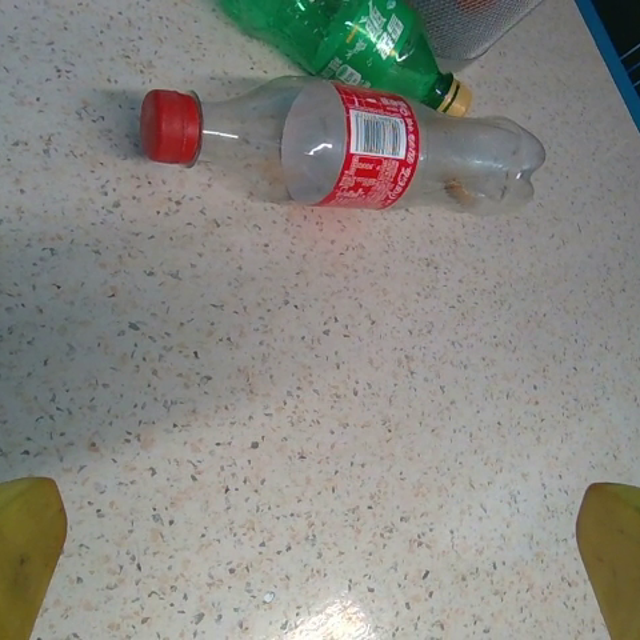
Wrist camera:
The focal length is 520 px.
Would moving the yellow cap at [455, 106] left or right bring it to the horizontal centre of the image?
Answer: left
In this gripper-camera shot, is the bottle at [310, 140] positioned within 41 cm of the fingertips, measured point to point? Answer yes or no.
Answer: yes
